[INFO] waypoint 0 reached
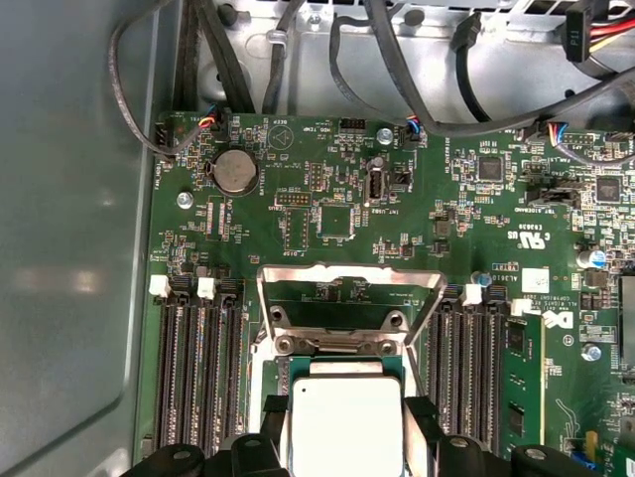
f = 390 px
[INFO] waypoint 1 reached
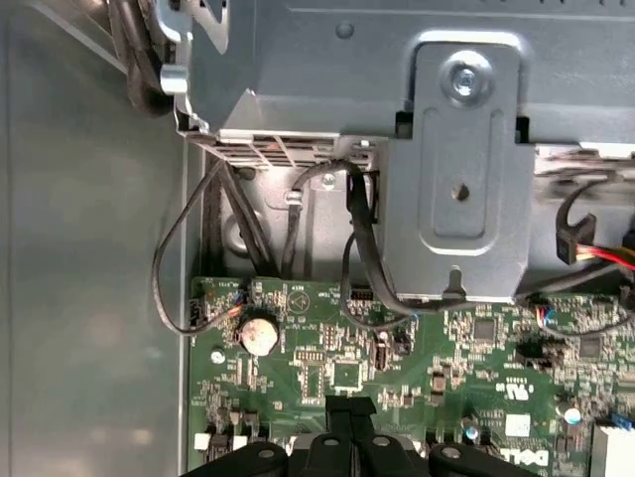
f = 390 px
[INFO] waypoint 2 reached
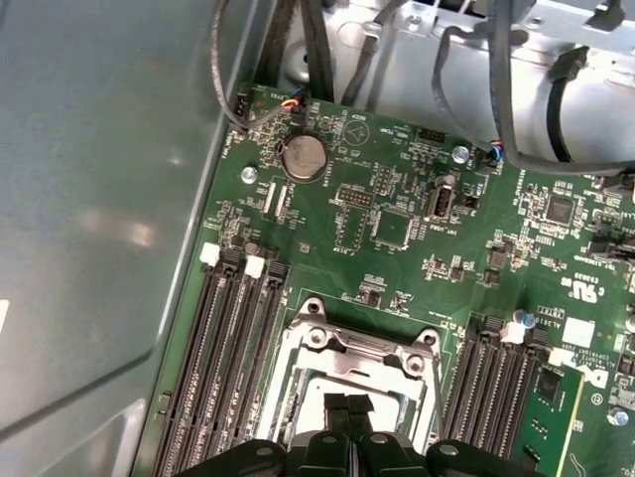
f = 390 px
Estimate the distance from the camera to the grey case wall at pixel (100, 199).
11.0 centimetres

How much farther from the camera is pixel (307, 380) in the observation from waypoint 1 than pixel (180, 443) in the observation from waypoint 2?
3.6 centimetres

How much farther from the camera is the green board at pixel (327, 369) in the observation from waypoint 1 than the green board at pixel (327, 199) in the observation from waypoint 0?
3.0 centimetres

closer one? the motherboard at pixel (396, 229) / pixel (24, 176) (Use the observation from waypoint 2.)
pixel (24, 176)

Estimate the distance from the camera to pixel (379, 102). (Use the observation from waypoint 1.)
13.0 centimetres

